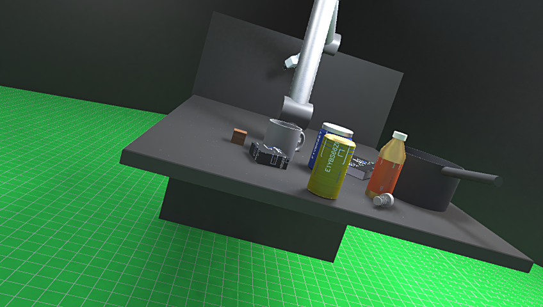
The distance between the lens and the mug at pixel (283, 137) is 1023 mm.
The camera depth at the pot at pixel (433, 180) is 985 mm.
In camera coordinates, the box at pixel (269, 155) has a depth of 931 mm.
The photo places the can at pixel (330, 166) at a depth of 799 mm.
